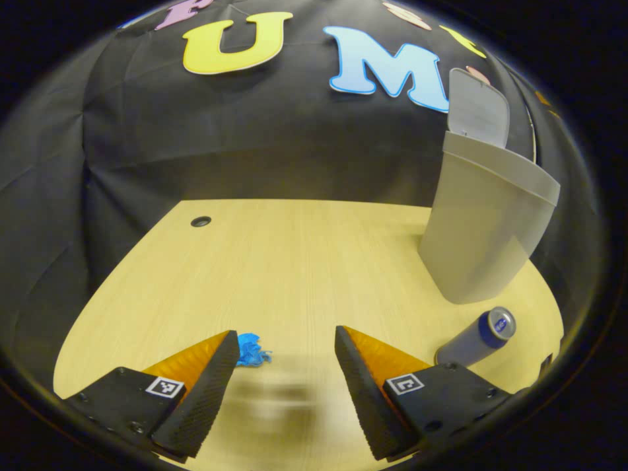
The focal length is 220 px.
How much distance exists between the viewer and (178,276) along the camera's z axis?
12.51 inches

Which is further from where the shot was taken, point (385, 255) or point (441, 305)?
point (385, 255)

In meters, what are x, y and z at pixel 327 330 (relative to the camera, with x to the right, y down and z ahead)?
(0.022, 0.148, 0.265)

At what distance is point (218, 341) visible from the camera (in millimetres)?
113

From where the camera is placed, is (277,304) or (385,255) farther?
(385,255)

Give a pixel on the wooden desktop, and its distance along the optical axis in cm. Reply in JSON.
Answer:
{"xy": [284, 262], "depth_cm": 38.0}

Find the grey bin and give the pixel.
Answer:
(483, 229)

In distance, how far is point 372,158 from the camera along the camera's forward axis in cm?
56.9

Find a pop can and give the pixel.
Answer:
[476,336]

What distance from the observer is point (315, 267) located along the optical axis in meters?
0.375

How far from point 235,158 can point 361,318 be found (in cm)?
56.3

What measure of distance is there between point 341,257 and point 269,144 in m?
0.410

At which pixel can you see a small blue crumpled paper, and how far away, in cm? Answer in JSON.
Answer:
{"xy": [253, 350], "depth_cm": 21.6}

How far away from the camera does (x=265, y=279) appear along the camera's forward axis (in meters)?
0.339

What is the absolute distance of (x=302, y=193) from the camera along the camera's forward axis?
24.43 inches

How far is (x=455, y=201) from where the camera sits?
315 mm

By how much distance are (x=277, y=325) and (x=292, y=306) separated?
4.3cm

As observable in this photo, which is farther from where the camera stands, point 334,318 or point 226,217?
point 226,217

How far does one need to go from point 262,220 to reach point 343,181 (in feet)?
0.901

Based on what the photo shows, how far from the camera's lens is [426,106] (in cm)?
43.8

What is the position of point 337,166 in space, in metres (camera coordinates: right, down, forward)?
(0.071, -0.223, 0.578)
